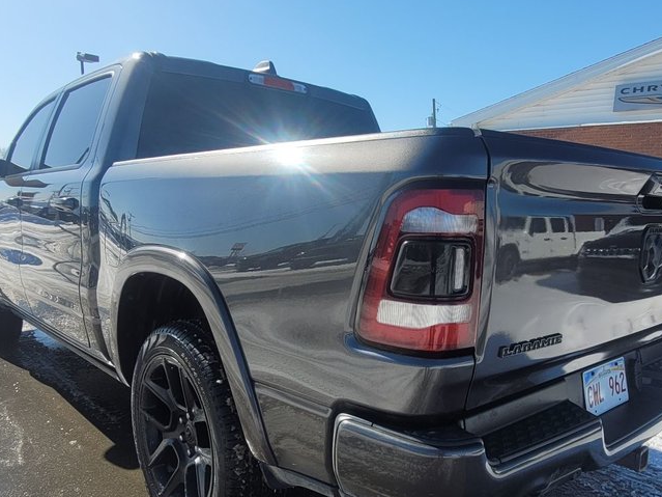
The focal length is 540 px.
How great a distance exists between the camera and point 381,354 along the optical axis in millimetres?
1358

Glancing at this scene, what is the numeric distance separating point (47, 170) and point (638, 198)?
323cm

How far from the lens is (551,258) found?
59.5 inches

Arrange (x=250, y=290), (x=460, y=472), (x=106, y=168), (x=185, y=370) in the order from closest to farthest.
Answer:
(x=460, y=472)
(x=250, y=290)
(x=185, y=370)
(x=106, y=168)

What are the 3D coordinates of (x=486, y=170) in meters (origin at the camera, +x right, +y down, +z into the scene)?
(0.39, -0.19, 1.33)

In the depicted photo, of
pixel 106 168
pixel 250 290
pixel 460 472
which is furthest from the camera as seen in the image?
pixel 106 168

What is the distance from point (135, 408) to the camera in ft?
8.03

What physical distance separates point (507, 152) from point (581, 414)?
0.86m

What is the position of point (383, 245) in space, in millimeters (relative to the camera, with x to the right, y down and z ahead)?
(136, -6, 1358)

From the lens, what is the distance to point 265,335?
1687mm

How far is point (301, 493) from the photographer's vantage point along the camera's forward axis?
2.61 meters

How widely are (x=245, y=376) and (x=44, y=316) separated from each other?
233cm

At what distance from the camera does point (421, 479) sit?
127 centimetres

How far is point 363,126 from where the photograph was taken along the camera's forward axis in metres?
3.95

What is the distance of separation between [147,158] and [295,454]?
1588 mm

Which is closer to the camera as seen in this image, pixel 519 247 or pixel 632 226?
pixel 519 247

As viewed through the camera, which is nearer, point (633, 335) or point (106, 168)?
point (633, 335)

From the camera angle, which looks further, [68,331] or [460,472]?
[68,331]

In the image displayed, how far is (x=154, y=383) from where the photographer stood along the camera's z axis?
2.33 m

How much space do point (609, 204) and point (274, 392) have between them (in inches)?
48.1

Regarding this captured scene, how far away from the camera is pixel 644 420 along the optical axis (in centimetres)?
183

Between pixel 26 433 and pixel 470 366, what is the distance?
3073 millimetres

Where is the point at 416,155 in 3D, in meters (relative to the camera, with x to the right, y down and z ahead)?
(0.22, -0.23, 1.34)
